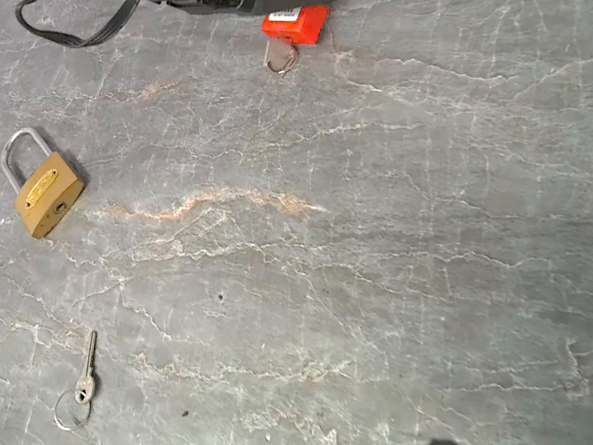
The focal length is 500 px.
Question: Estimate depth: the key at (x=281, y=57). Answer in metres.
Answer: 0.35m

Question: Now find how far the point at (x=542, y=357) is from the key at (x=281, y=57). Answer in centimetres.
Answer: 23cm

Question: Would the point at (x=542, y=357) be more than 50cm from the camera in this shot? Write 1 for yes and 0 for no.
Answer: 0

